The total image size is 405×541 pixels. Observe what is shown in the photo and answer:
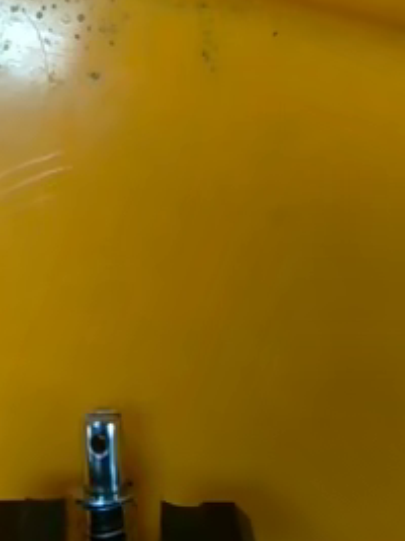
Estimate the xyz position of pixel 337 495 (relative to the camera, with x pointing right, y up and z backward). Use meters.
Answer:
(0.018, -0.031, -0.119)

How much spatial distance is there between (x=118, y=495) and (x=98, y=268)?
0.03 m

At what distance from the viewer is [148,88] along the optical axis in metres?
0.11

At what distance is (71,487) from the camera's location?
4.49 inches

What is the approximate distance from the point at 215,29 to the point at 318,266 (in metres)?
0.04

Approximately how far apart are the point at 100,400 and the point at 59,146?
0.116ft

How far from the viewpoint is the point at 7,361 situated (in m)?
0.11

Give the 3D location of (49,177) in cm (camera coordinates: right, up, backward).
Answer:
(-2.1, 1.3, -10.7)

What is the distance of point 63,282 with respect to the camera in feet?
0.36

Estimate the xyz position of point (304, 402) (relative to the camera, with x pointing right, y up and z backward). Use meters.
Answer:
(0.014, -0.018, -0.116)

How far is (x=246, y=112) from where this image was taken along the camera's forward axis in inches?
4.28

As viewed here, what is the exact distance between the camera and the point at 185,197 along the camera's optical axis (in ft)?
0.36

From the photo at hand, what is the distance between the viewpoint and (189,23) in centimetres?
10.6

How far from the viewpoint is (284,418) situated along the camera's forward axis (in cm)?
11.6

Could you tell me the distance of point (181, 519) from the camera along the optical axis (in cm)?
10.3

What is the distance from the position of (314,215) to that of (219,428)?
3.2 centimetres

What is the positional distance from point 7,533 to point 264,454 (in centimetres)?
3.7

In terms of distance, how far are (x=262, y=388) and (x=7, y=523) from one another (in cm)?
3.8
